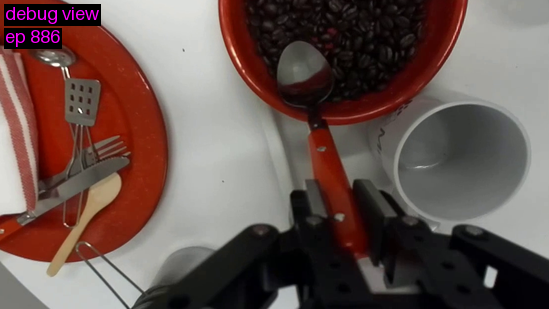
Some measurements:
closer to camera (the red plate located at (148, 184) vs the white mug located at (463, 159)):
the white mug
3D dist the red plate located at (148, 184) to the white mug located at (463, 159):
273 mm
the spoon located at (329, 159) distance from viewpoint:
183 mm
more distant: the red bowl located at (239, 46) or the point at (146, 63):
the point at (146, 63)
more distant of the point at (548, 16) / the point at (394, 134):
the point at (548, 16)
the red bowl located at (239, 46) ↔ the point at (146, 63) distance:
109 mm
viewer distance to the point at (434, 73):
251 mm
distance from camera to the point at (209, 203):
358 mm
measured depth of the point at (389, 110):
263 mm
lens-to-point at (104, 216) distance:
357 mm
